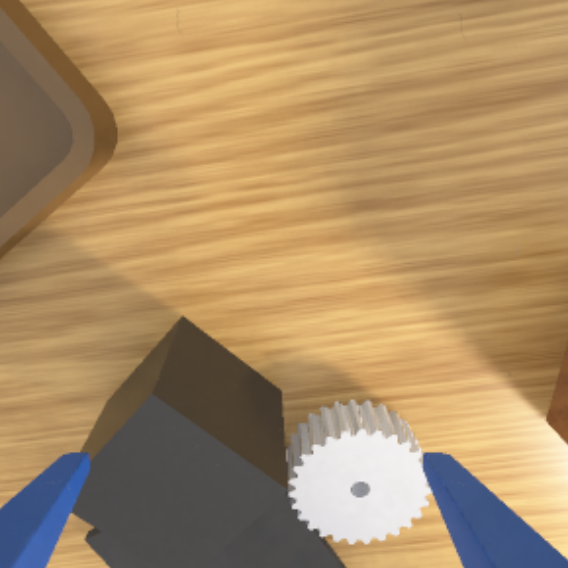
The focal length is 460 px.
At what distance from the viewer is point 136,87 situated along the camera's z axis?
0.418ft

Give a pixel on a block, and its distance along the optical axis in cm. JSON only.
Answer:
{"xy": [185, 453], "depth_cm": 12.0}

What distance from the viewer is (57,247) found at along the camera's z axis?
0.144 meters

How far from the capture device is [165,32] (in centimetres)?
12.3

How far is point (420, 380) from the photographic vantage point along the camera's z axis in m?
0.168

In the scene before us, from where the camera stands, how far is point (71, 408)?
166mm

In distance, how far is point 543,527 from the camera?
0.196m

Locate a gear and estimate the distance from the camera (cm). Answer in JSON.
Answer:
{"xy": [347, 459], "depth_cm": 15.9}

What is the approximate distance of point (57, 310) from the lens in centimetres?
15.2

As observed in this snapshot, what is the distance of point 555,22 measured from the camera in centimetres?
12.8
